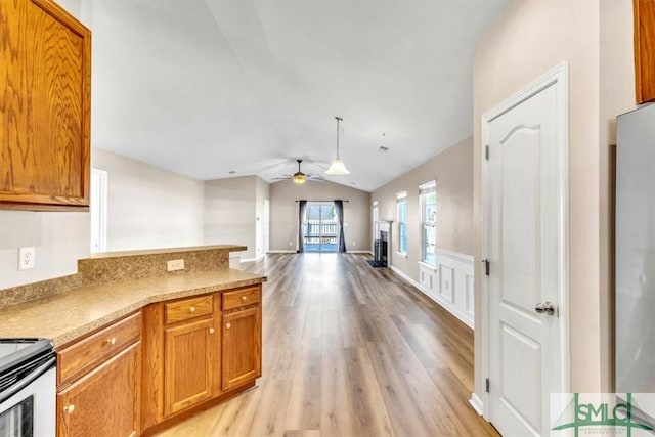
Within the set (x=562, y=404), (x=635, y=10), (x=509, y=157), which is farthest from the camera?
(x=509, y=157)

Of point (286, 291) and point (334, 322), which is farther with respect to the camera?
point (286, 291)

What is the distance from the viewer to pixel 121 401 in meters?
1.55

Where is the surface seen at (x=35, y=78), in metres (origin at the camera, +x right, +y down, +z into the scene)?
(-1.34, -0.64, 1.34)

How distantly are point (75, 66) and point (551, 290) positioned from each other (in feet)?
8.83

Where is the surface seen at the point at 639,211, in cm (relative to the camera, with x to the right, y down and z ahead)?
(110, -3, 103)

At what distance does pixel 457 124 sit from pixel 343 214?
852 cm

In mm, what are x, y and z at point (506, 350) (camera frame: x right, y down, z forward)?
(1093, 808, 1785)

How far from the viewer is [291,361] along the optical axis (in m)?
2.73

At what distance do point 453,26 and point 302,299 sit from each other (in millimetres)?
4112

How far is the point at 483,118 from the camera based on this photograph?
2.04 m

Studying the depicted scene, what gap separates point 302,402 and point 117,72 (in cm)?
356

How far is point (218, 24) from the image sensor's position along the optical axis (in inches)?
96.3

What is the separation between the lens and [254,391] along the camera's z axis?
2.25 m

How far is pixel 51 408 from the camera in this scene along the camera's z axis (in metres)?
1.12

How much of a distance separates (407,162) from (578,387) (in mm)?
4823

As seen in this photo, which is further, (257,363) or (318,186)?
(318,186)

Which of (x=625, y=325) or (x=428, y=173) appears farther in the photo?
(x=428, y=173)

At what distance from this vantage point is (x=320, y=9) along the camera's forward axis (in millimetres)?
2100

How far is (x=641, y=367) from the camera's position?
1.02 m

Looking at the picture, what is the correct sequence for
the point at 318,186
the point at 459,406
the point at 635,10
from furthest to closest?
the point at 318,186, the point at 459,406, the point at 635,10

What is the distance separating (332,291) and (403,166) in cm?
297

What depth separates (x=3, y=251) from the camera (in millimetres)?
1508
